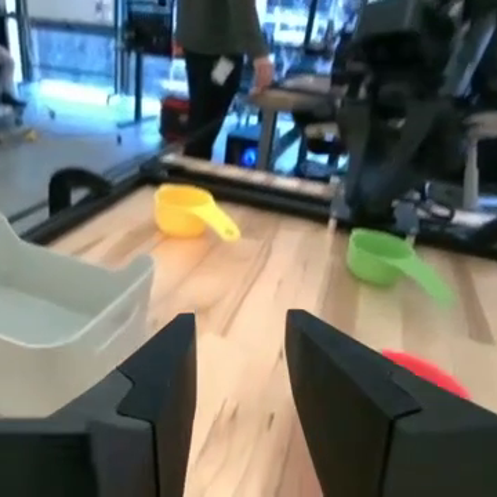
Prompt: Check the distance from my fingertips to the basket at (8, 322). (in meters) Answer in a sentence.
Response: Measured at the fingertips, my distance to the basket at (8, 322) is 0.341 meters.

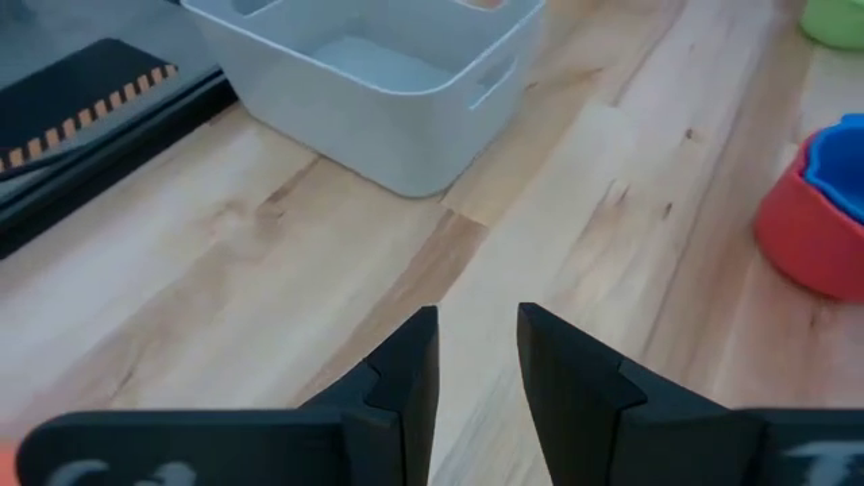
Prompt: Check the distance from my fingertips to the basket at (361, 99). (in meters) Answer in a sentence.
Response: Measured at the fingertips, my distance to the basket at (361, 99) is 0.152 meters.

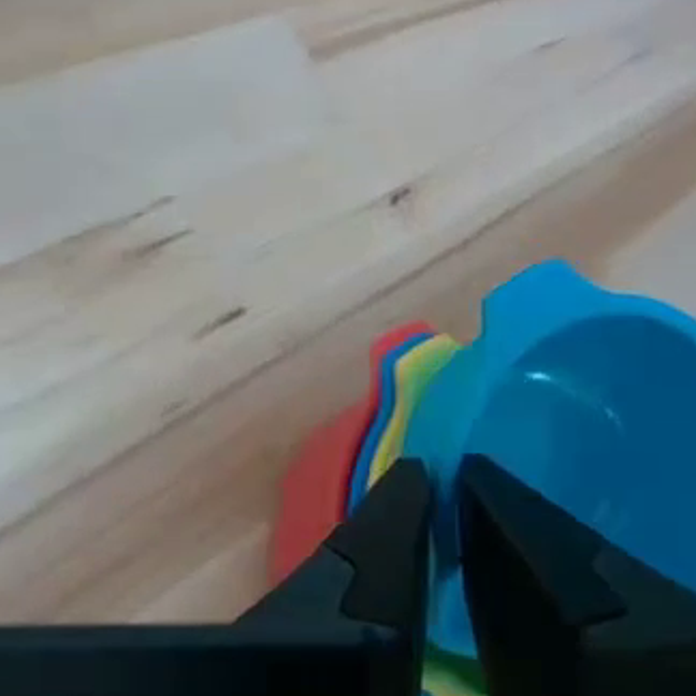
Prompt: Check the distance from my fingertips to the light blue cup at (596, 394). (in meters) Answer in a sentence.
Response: Measured at the fingertips, my distance to the light blue cup at (596, 394) is 0.046 meters.

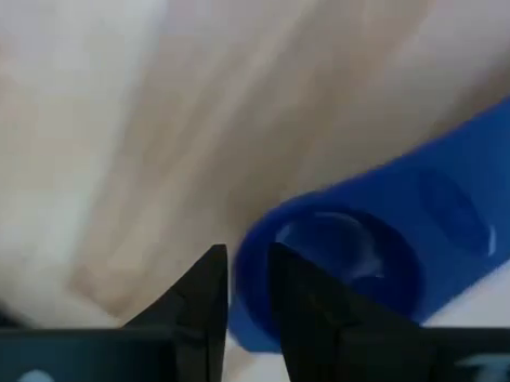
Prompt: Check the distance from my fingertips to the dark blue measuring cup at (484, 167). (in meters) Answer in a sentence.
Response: Measured at the fingertips, my distance to the dark blue measuring cup at (484, 167) is 0.072 meters.

